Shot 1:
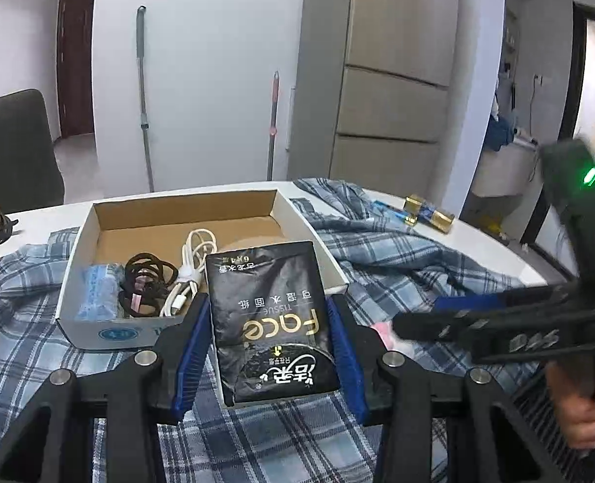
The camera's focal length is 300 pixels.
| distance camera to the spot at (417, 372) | 0.073 meters |
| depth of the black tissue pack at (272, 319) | 0.113 meters |
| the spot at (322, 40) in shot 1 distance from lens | 0.995 meters |
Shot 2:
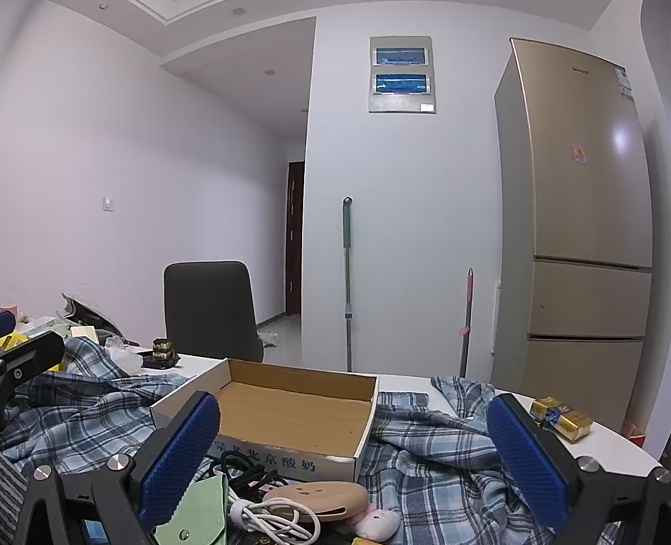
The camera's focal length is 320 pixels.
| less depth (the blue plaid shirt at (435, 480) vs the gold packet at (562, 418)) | the blue plaid shirt |
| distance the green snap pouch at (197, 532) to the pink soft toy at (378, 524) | 0.134 meters |
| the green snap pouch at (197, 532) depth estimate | 0.155 meters |
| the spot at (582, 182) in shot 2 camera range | 0.779 meters |
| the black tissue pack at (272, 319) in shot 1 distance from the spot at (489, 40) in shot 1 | 1.737 meters |
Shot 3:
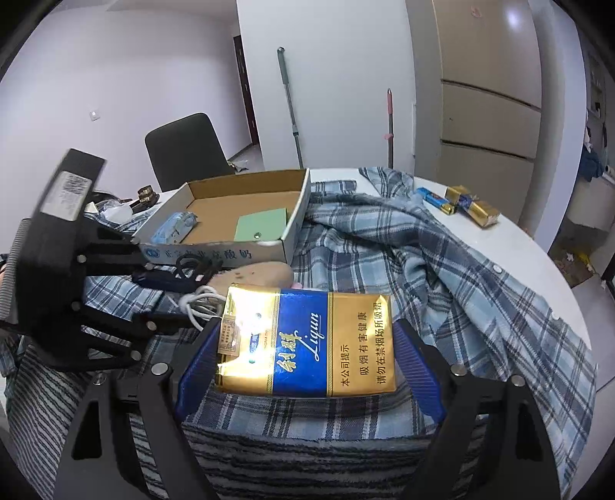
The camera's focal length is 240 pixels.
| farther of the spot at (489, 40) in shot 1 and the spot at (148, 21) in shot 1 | the spot at (489, 40) in shot 1 |
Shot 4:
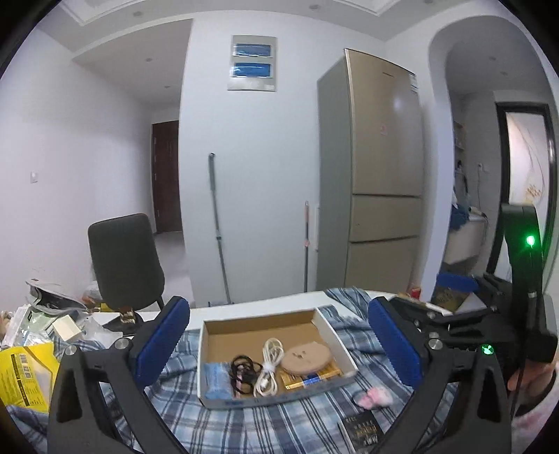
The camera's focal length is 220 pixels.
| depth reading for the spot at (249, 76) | 1.172 meters |
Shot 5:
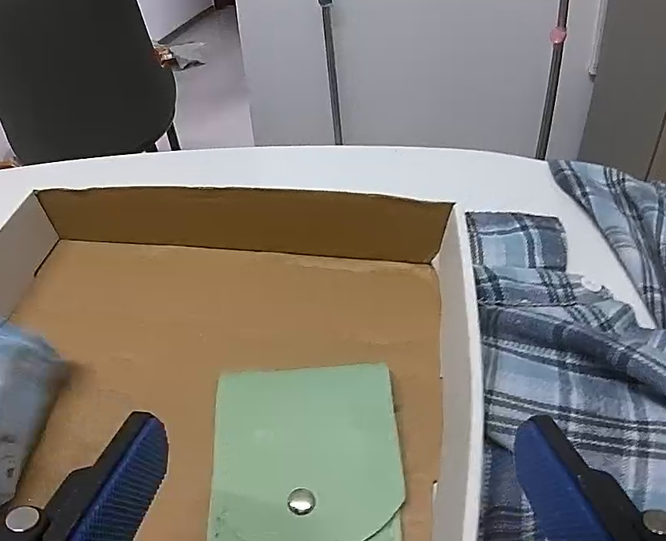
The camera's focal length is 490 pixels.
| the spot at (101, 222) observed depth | 0.259 meters |
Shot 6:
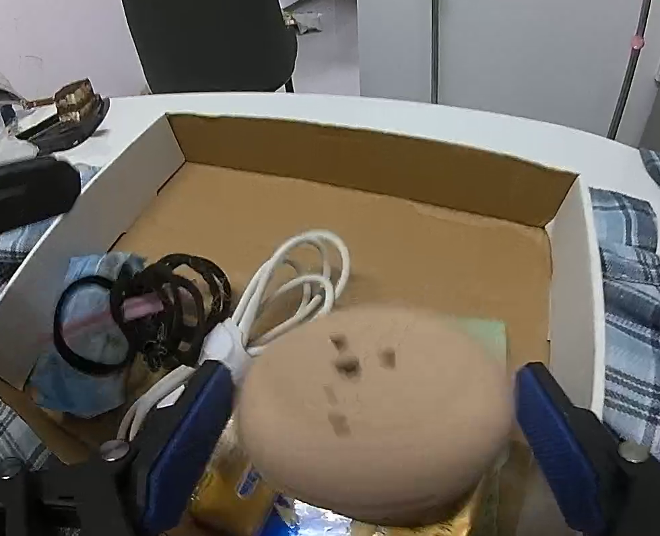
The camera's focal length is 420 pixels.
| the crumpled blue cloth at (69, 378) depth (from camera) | 0.141 meters |
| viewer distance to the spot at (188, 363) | 0.164 meters |
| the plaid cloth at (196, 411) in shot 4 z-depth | 0.225 meters |
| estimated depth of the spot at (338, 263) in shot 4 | 1.260 meters |
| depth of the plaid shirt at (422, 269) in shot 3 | 0.200 meters |
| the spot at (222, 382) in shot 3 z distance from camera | 0.093 meters |
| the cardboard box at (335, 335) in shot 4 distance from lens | 0.356 meters |
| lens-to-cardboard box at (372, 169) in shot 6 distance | 0.210 meters |
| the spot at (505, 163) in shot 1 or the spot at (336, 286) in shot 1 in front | the spot at (336, 286) in shot 1 |
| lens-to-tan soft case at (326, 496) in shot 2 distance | 0.193 meters |
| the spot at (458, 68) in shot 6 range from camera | 1.133 meters |
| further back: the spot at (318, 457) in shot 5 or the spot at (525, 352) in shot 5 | the spot at (525, 352) in shot 5 |
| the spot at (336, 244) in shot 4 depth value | 1.279 meters |
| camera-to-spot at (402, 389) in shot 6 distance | 0.105 meters |
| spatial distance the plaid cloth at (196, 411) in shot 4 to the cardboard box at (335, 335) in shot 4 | 0.277 meters |
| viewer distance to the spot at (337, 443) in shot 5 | 0.173 meters |
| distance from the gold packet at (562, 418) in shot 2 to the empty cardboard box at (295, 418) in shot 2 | 0.351 meters |
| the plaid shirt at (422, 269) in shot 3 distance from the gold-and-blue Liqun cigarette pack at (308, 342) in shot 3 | 0.144 meters |
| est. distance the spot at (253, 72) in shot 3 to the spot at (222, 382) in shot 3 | 1.527 meters |
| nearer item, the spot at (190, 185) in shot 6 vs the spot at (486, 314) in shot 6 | the spot at (486, 314) in shot 6 |
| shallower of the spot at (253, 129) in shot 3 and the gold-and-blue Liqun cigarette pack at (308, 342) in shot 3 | the gold-and-blue Liqun cigarette pack at (308, 342) in shot 3 |
